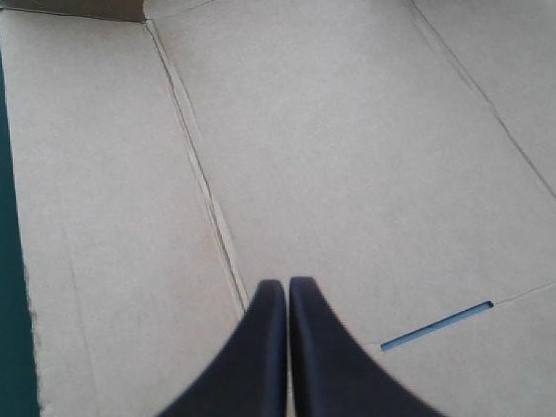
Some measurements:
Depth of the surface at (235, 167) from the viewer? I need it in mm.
291 millimeters
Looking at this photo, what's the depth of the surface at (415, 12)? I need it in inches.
12.9 inches
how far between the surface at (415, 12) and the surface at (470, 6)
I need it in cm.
3.6 centimeters
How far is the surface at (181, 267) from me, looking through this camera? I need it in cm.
27.0 centimeters
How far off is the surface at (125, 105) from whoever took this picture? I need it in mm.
320 millimeters
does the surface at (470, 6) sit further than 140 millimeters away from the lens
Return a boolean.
true
